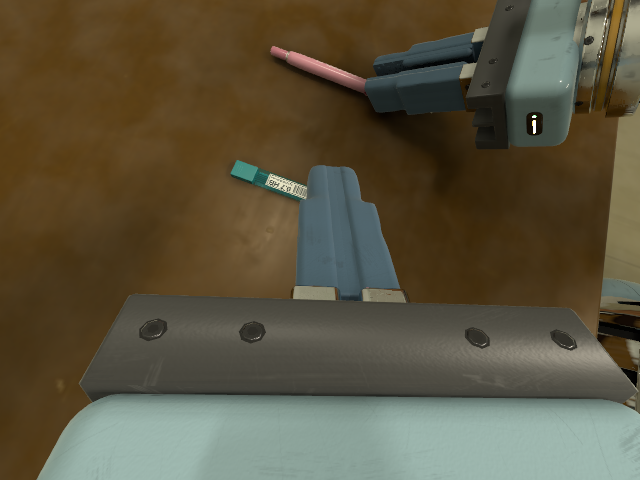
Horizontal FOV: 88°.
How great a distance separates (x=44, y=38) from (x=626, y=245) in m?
1.10

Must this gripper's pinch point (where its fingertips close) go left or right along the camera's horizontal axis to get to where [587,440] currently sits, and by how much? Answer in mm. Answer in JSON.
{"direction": "right", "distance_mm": 36}

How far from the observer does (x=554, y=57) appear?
0.17m

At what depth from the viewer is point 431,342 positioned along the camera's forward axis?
0.205 feet

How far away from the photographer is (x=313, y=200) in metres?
0.12

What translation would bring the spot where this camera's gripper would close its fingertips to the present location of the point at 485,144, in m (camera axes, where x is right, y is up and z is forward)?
(0.105, 0.042, 0.068)

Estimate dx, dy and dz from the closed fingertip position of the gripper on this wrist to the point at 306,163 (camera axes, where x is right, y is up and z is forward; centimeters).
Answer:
(-1.5, 4.0, 11.3)

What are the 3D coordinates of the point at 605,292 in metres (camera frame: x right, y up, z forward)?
(0.503, -0.093, 0.583)

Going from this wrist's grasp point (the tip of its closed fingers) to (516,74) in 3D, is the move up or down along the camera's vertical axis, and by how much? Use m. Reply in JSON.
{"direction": "up", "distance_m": 0.069}

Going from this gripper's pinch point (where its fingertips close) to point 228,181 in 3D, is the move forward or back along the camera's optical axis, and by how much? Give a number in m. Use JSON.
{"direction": "forward", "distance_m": 0.104}

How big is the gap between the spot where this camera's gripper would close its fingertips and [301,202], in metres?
0.04

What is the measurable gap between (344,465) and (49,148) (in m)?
0.31

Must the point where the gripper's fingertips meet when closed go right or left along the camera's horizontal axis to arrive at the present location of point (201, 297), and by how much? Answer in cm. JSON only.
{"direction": "left", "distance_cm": 2.8}

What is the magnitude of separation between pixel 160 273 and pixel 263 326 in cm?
20.0

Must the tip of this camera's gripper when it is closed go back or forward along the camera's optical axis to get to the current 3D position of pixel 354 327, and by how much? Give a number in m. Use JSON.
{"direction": "back", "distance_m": 0.088}

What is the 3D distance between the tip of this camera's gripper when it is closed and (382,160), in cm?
13.6

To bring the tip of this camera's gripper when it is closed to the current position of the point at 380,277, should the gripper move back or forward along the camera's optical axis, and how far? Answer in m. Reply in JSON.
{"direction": "back", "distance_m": 0.063}

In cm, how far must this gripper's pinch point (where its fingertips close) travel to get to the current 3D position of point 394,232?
11.9

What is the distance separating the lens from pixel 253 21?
0.30 m

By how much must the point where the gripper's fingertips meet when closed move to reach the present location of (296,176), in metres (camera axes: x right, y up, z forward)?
(-0.023, 0.029, 0.110)
